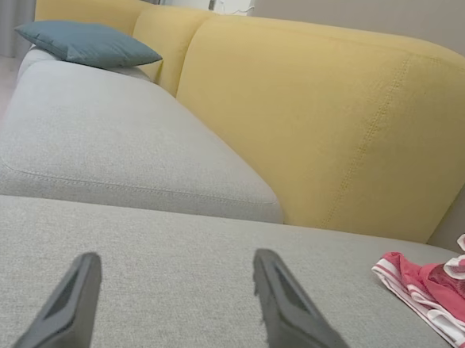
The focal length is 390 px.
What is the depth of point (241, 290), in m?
0.36
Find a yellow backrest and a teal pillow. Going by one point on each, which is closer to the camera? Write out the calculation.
Yellow backrest: at (353, 110), depth ≈ 69.1 cm
Teal pillow: at (92, 44), depth ≈ 161.0 cm
Compare the depths: 69.1 < 161.0
Closer: yellow backrest
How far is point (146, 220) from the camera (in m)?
0.46
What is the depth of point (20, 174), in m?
0.61
